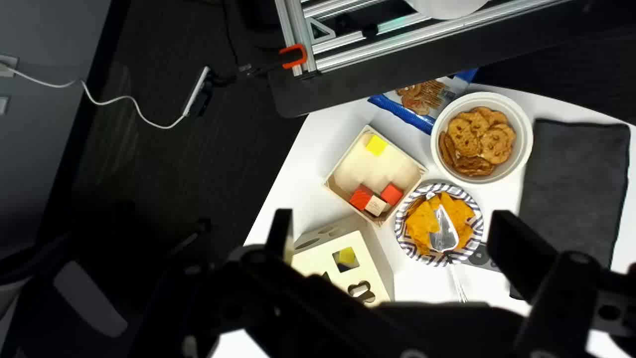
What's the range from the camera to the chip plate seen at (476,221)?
about 637 millimeters
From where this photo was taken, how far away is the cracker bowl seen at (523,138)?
about 589 millimeters
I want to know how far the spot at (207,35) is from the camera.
about 1460 millimeters
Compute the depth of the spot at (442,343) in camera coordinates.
about 83 millimeters
